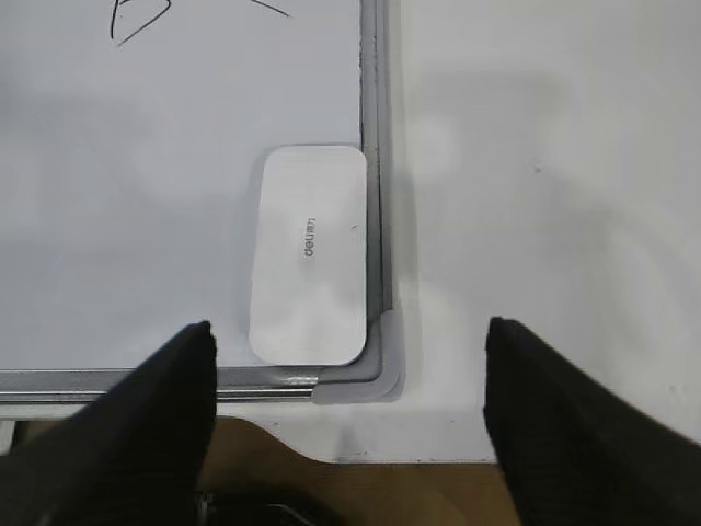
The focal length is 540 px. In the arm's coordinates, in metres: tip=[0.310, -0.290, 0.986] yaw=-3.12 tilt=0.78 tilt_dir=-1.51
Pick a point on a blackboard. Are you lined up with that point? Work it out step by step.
Blackboard: pixel (378, 132)
Where the gripper would land if lowered vertically: (356, 408)
Error right in the image ≈ 0.018 m
Error up in the image ≈ 0.175 m
Image right, in the arm's axes = (cos(yaw), sin(yaw)) = (cos(-3.12), sin(-3.12)) = (-1.000, -0.022)
Image up, in the arm's axes = (-sin(yaw), cos(yaw)) = (0.022, -1.000)
Move = error right * image right + error up * image up = 0.018 * (-1.000, -0.022) + 0.175 * (0.022, -1.000) = (-0.014, -0.175) m
Target = tip + move = (0.310, -0.290) + (-0.014, -0.175) = (0.296, -0.465) m
Length of the move = sqrt((-0.014)^2 + (-0.175)^2) = 0.176 m
Lined up (within 0.02 m)? 0.176 >= 0.02, so no
